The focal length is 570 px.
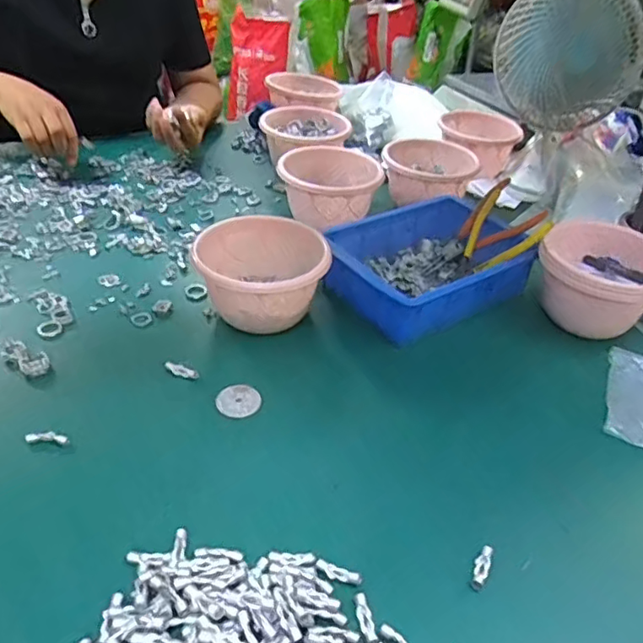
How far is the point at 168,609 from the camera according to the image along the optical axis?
0.395 m

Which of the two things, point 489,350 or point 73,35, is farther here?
point 73,35

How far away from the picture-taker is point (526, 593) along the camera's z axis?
43.1cm

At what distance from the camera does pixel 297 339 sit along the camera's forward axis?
665 millimetres

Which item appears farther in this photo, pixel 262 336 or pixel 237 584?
pixel 262 336

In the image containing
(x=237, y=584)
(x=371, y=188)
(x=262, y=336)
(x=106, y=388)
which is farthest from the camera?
(x=371, y=188)

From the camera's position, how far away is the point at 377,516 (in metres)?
0.489

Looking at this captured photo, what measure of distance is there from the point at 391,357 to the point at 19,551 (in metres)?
0.389

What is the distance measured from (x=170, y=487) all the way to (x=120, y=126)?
81.3 centimetres

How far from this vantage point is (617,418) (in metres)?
0.576

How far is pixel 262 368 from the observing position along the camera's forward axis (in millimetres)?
622

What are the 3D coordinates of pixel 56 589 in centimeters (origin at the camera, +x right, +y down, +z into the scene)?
(-18.8, 19.1, 41.7)

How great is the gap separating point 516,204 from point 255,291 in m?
0.573

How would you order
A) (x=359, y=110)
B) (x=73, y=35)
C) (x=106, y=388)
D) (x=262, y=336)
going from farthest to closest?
(x=359, y=110)
(x=73, y=35)
(x=262, y=336)
(x=106, y=388)

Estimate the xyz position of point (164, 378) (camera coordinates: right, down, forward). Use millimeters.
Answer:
(-160, 58, 594)

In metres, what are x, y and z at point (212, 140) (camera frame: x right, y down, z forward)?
(-0.214, -0.357, 1.152)

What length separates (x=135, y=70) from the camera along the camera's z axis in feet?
3.540

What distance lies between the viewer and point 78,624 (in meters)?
0.394

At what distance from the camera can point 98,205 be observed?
0.864 metres

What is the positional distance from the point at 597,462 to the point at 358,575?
271mm

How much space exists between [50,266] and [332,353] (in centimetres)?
37.8

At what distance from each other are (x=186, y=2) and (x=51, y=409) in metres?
0.876

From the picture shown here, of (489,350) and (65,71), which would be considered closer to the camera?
(489,350)
